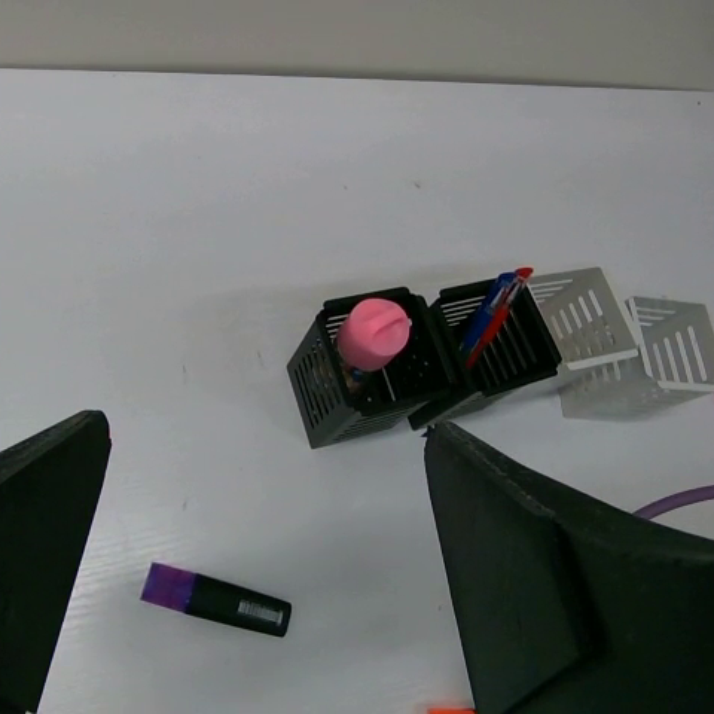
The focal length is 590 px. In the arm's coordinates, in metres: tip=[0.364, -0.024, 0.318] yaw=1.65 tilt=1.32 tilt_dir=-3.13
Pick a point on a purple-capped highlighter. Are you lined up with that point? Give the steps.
Purple-capped highlighter: pixel (183, 591)
Where the gripper would land if lowered straight down: (182, 556)
Error right in the picture ≈ 0.002 m
Error up in the picture ≈ -0.024 m
Picture right, in the arm's axes = (cos(yaw), sin(yaw)) = (cos(1.65), sin(1.65)) = (-0.079, 0.997)
Picture up, in the arm's axes = (-sin(yaw), cos(yaw)) = (-0.997, -0.079)
Move = error right × picture right + error up × picture up = 0.002 × (-0.079, 0.997) + (-0.024) × (-0.997, -0.079) = (0.024, 0.004) m
New position = tip + move = (0.364, -0.024) + (0.024, 0.004) = (0.388, -0.020) m
Distance to move = √(0.024² + 0.004²) = 0.024 m
Lined up (within 0.02 m)? 0.024 ≥ 0.02, so no
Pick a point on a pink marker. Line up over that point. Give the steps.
Pink marker: pixel (374, 333)
Where the gripper would land if lowered straight down: (182, 556)
Error right in the picture ≈ 0.102 m
Error up in the picture ≈ 0.125 m
Picture right, in the arm's axes = (cos(yaw), sin(yaw)) = (cos(1.65), sin(1.65)) = (-0.079, 0.997)
Picture up, in the arm's axes = (-sin(yaw), cos(yaw)) = (-0.997, -0.079)
Move = error right × picture right + error up × picture up = 0.102 × (-0.079, 0.997) + 0.125 × (-0.997, -0.079) = (-0.133, 0.092) m
New position = tip + move = (0.364, -0.024) + (-0.133, 0.092) = (0.231, 0.068) m
Distance to move = √((-0.133)² + 0.092²) = 0.162 m
Lined up before the move (within 0.02 m)? 0.162 ≥ 0.02, so no
